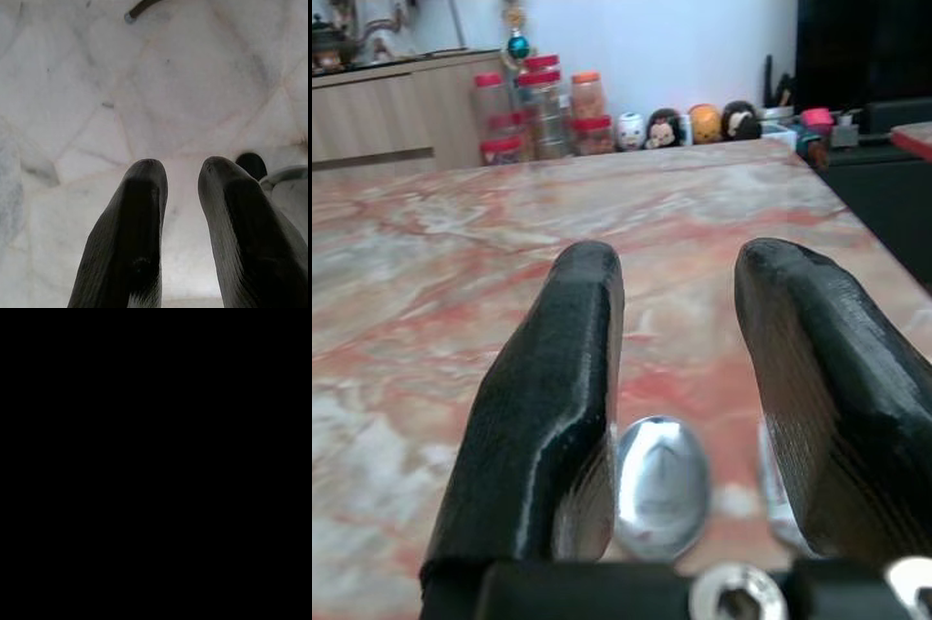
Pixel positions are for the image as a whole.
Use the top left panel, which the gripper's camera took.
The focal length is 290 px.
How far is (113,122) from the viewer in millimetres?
736

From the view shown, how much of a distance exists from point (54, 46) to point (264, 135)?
60.4 cm

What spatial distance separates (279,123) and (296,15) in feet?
0.862

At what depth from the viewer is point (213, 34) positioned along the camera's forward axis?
69.7 cm

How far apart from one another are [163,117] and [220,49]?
0.216 m

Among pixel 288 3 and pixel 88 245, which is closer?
pixel 88 245

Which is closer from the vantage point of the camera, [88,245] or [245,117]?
[88,245]

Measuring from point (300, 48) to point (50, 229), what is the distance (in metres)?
0.759

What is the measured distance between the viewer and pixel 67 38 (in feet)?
2.580

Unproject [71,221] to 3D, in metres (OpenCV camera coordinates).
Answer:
(-0.211, 0.173, 0.747)

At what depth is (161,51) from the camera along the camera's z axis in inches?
28.35

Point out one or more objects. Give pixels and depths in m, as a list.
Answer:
- pale marble floor (38, 84): 0.798 m

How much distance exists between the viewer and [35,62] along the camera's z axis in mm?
810

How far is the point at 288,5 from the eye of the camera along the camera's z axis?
0.667m

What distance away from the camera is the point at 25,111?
798 millimetres

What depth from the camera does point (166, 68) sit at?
71.5 cm

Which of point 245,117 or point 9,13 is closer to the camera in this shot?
point 245,117

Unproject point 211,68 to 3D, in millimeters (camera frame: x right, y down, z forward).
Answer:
(138, -207, 693)
